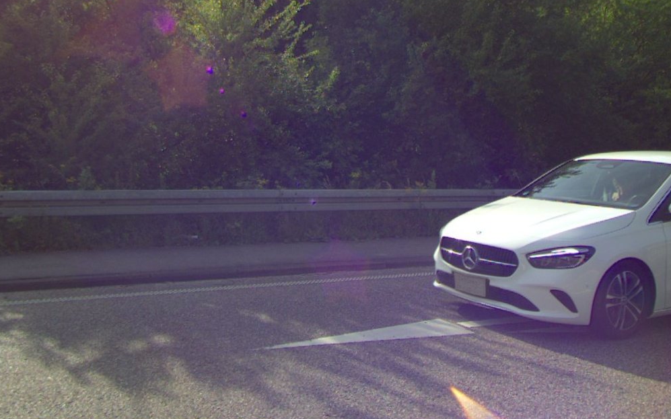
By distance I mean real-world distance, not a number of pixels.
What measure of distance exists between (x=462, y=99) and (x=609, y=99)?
6.35 metres

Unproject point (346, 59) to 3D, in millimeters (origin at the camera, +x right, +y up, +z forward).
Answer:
(216, 3091, 14068)

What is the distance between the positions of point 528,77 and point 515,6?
5.30 feet

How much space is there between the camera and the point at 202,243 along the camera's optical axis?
877cm

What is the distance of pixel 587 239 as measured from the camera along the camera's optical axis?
6128mm

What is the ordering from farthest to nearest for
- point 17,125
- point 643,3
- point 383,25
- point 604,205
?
point 643,3
point 383,25
point 17,125
point 604,205

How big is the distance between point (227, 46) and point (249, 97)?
155cm

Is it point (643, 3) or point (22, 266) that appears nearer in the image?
point (22, 266)

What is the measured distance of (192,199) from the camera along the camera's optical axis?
29.7 ft

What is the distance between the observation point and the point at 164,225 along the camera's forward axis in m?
8.97

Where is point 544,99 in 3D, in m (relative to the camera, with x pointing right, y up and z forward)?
(4.36, 2.24, 14.28)

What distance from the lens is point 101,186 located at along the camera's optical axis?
8.31 metres

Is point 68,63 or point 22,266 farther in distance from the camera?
point 68,63

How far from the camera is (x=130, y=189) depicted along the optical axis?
335 inches

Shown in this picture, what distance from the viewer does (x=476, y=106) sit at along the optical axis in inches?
477

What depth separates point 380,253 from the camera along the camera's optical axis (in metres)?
8.62

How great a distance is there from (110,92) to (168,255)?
3361 millimetres

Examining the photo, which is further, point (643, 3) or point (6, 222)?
point (643, 3)

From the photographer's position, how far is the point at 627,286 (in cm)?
605

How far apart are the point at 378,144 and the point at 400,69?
1.99m

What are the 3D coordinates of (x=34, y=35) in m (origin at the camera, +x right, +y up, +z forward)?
(-4.74, 2.62, 9.91)

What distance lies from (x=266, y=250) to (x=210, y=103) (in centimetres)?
282

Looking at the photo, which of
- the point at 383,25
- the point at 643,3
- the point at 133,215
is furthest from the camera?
the point at 643,3
